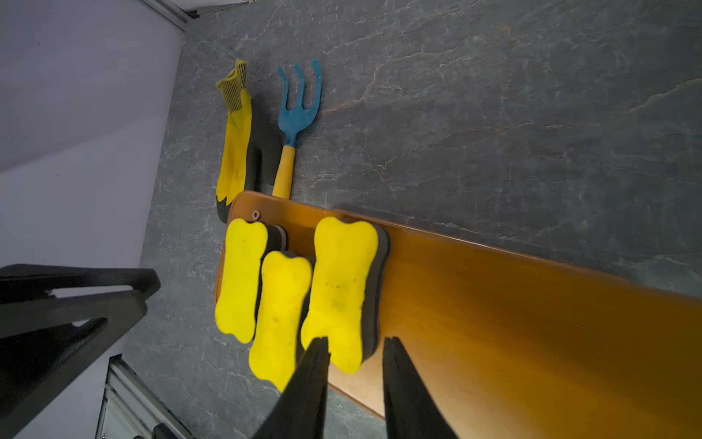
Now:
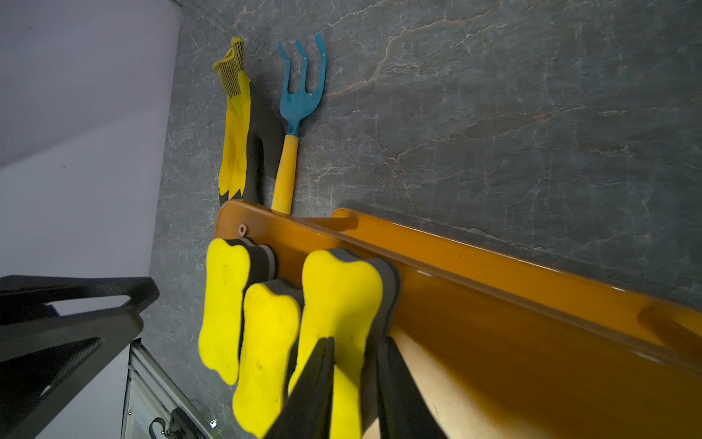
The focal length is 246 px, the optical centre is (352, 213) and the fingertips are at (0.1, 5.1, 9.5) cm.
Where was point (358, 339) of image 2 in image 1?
[359, 279]
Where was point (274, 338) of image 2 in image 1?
[289, 292]
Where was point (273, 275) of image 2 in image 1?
[285, 248]
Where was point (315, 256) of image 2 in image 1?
[325, 221]
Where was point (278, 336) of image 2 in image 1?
[292, 290]
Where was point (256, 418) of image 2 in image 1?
[271, 365]
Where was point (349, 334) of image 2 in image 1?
[352, 277]
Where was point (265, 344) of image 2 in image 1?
[281, 299]
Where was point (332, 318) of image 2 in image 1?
[339, 268]
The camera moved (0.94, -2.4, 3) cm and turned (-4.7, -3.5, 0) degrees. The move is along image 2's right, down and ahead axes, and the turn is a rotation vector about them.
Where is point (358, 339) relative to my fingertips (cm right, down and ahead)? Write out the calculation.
Match in image 1: (359, 279)
Lens distortion: small
With the camera's turn undone = (359, 279) rotated by (4.7, 3.5, 0) degrees = (374, 258)
Disparity in y = 258 - 339 = -81 px
Pixels from centre = 258 - 213 = 45 px
Depth = (focal length · move down - pixels from centre · move ahead) / disparity = (246 · (-2.4) - 45 · 3) / (-81) = (-590.4 - 135) / (-81) = -725.4 / (-81) = 9.0 cm
Right of the camera ≈ 0.2 cm
Down from the camera ≈ 4.3 cm
From the fingertips = (right, down, depth) - fingertips = (0.2, 4.3, 9.0) - (0.1, 5.1, 9.5) = (0.1, -0.8, -0.5) cm
Would closing now pinch that exact spot? yes
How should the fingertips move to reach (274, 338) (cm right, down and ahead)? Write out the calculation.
Match in image 1: (289, 292)
Lens distortion: small
With the camera's turn undone = (289, 292) rotated by (4.7, 3.5, 0) degrees = (306, 269)
Disparity in y = 269 - 338 = -69 px
Pixels from centre = 269 - 213 = 56 px
Depth = (focal length · move down - pixels from centre · move ahead) / disparity = (246 · (-2.4) - 56 · 3) / (-69) = (-590.4 - 168) / (-69) = -758.4 / (-69) = 11.0 cm
Right of the camera ≈ -3.5 cm
Down from the camera ≈ 5.2 cm
From the fingertips = (right, down, depth) - fingertips = (-3.5, 5.2, 11.0) - (0.1, 5.1, 9.5) = (-3.6, 0.1, 1.5) cm
Would closing now pinch that exact spot? maybe
